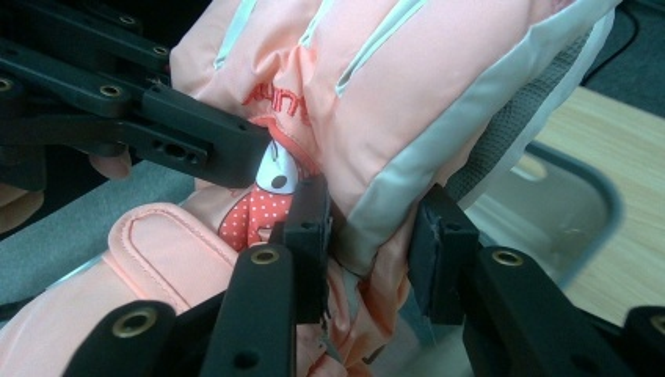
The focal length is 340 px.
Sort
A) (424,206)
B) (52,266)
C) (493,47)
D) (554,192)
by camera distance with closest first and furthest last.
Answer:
(493,47)
(424,206)
(554,192)
(52,266)

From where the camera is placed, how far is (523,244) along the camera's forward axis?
292 millimetres

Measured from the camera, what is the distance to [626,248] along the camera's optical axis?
27.6 centimetres

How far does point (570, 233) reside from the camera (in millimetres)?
262

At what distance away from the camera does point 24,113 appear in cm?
7.8

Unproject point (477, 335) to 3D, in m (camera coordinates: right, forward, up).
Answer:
(0.030, 0.069, -0.030)

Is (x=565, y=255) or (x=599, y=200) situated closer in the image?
(x=599, y=200)

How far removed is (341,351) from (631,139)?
15.43 inches

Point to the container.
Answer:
(581, 204)

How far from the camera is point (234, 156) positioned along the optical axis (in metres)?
0.094

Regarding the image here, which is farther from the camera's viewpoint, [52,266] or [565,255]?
[52,266]

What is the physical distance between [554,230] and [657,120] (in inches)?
7.36

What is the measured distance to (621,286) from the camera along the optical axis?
0.261 m

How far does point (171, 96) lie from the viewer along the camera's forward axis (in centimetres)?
10.0

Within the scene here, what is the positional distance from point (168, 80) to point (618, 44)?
5.589ft

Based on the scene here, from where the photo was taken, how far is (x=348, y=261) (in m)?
0.093

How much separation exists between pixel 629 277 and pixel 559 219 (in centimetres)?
6.8

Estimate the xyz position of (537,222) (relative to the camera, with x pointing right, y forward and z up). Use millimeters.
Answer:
(177, 292, -29)
